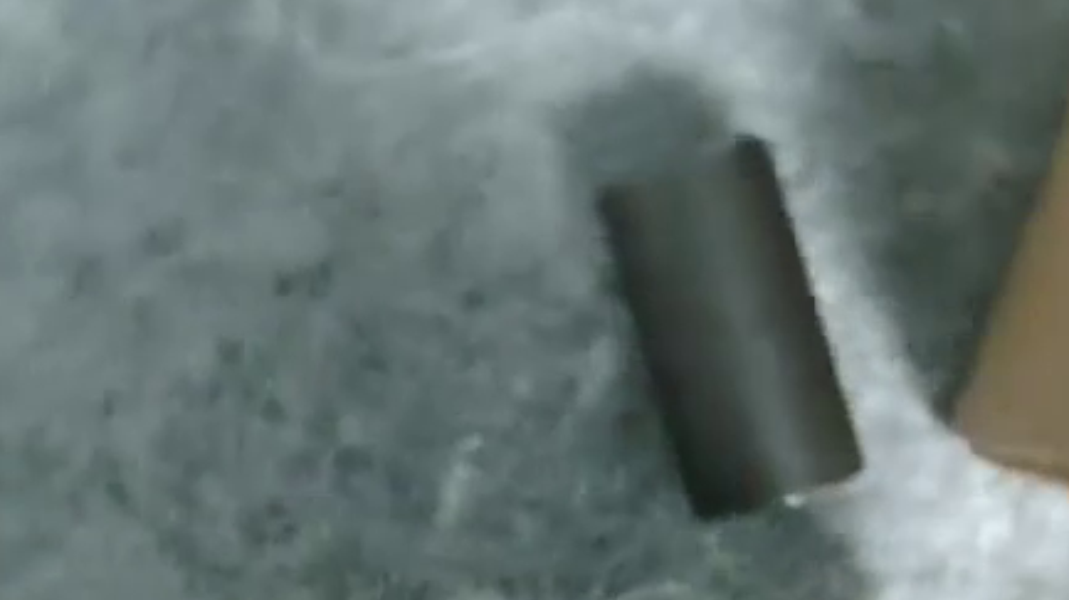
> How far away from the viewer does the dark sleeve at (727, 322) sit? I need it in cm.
Close to 10.7 cm.
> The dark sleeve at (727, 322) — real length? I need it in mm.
That's around 33 mm.
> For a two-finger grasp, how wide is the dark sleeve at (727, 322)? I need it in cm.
The dark sleeve at (727, 322): about 1.7 cm.
